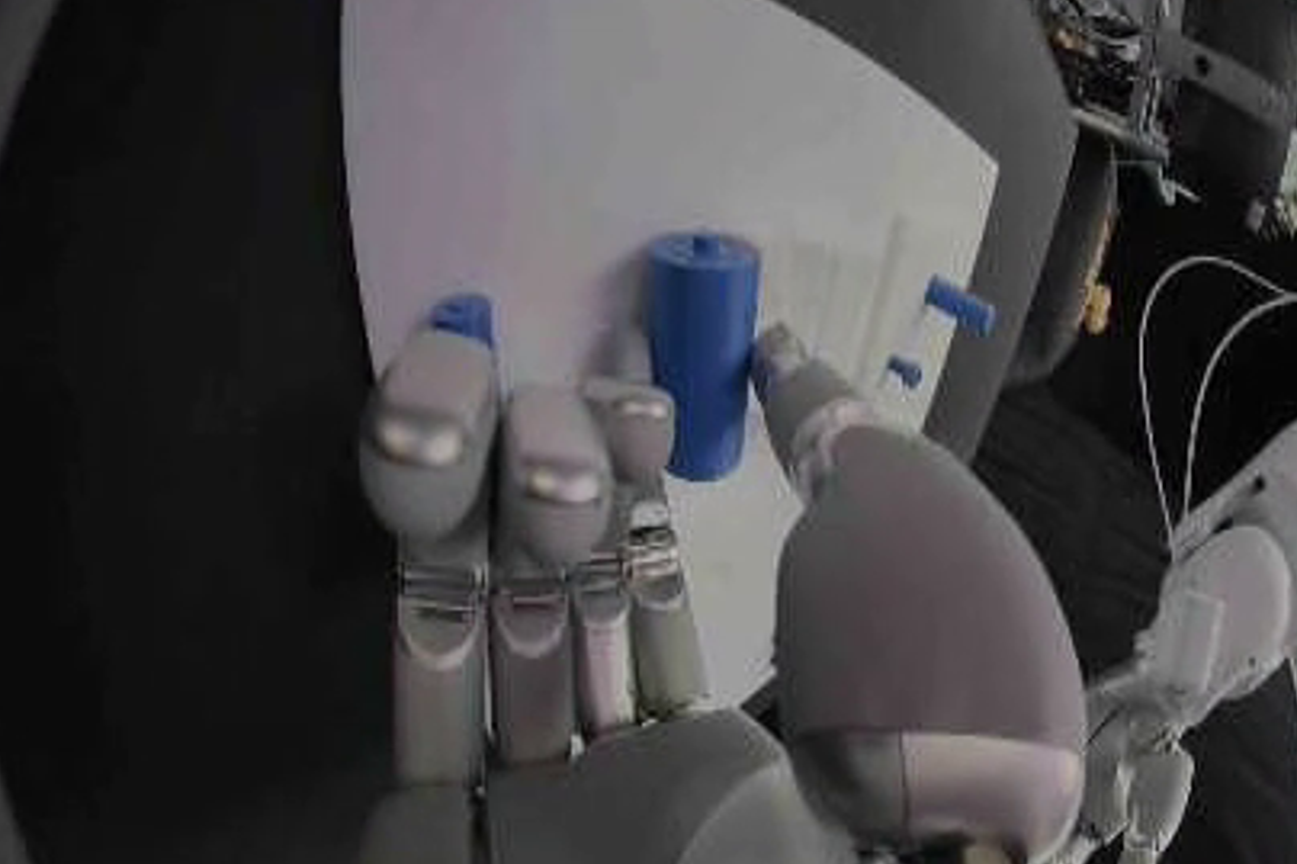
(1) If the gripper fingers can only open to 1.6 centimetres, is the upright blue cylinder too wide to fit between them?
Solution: Yes.
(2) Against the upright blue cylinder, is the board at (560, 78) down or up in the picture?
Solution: Up.
